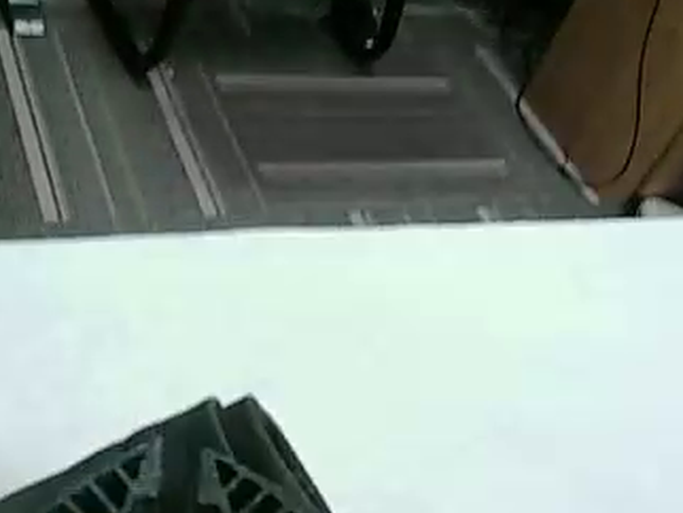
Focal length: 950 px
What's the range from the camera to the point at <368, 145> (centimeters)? Roughly 155.1 cm from the viewpoint.
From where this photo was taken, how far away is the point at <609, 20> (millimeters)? Maybe 1514 mm.
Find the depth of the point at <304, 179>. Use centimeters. It's 144.7 cm away.
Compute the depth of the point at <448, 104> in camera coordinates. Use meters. I'd say 1.694 m.
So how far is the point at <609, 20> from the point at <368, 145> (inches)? About 15.6 in.
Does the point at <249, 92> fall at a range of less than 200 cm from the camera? yes
